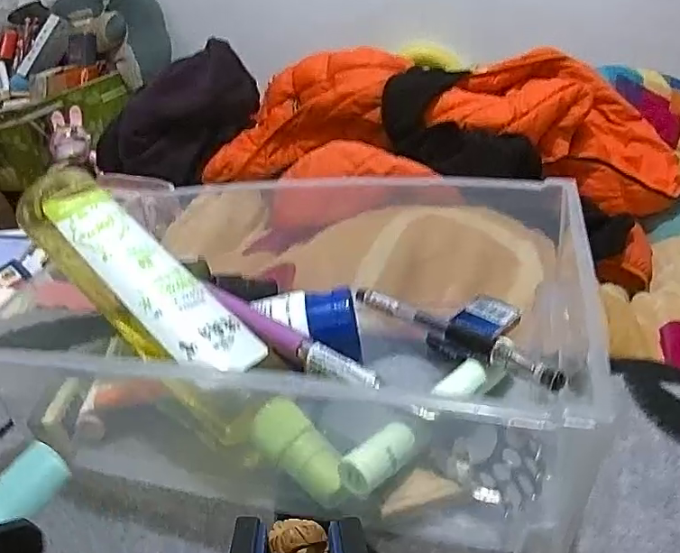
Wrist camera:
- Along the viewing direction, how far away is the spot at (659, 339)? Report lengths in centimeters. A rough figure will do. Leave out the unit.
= 50
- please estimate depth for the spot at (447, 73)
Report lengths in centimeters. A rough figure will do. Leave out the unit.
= 75
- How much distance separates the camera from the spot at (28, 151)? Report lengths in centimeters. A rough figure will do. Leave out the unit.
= 169
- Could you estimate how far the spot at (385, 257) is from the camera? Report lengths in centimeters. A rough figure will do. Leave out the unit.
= 30
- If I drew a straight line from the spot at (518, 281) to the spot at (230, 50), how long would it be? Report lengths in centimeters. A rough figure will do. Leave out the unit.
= 92
